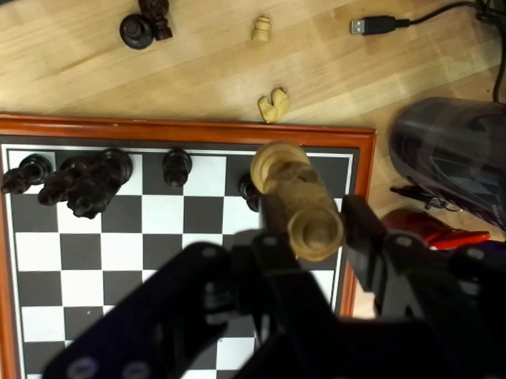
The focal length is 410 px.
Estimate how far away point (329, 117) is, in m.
0.413
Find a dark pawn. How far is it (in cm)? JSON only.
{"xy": [28, 176], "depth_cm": 33.8}
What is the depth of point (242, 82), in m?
0.397
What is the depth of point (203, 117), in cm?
40.1
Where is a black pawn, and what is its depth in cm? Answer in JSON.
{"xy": [134, 29], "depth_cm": 35.0}
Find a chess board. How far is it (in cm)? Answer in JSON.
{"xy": [75, 262], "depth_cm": 40.0}
